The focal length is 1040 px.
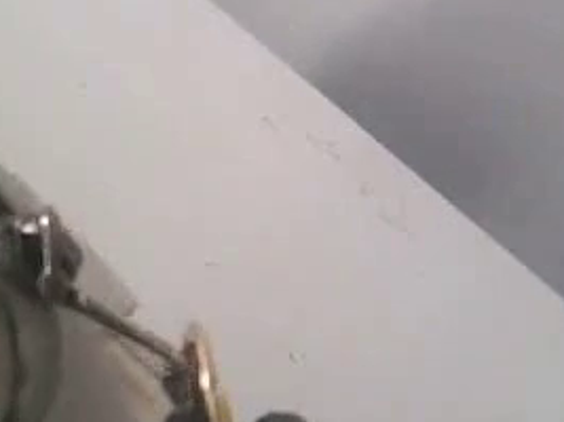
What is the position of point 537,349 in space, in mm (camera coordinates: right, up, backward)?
(114, -62, -475)

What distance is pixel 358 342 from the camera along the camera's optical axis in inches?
17.19

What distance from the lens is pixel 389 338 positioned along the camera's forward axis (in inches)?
17.51

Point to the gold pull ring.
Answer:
(205, 376)

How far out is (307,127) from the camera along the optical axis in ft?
1.664

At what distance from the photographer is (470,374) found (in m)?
0.450

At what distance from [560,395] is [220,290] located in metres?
0.158

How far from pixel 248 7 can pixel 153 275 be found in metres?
0.234

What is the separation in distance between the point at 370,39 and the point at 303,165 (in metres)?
0.106

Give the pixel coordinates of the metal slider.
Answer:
[36,250]

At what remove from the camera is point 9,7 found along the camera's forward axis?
47.9 centimetres

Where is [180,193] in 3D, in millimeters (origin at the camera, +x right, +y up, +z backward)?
(-44, 8, -450)

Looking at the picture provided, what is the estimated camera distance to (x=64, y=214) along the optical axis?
41.8cm

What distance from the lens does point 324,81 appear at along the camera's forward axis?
589 millimetres

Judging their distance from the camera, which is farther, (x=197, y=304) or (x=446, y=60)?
(x=446, y=60)

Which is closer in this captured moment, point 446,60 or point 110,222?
point 110,222

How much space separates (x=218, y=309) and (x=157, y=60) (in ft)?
0.459

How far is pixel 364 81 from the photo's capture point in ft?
1.881
